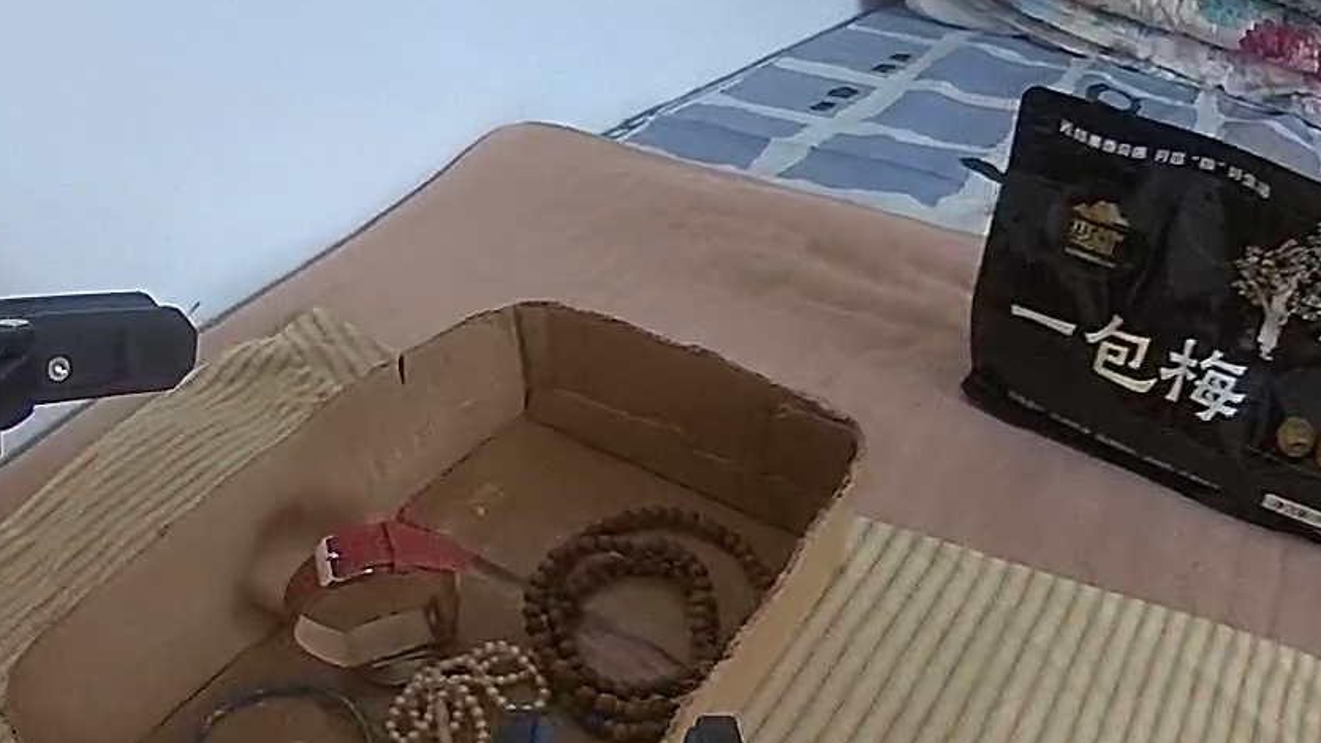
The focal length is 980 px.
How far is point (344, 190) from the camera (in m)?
0.599
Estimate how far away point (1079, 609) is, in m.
0.334
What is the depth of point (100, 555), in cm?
38.5
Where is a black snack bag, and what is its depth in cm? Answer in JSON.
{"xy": [1185, 309], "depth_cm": 35.6}
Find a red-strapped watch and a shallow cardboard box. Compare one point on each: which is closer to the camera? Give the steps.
Red-strapped watch: at (375, 595), depth ≈ 31.2 cm
Shallow cardboard box: at (526, 422), depth ≈ 42.8 cm
Depths: 31.2 < 42.8
Answer: red-strapped watch
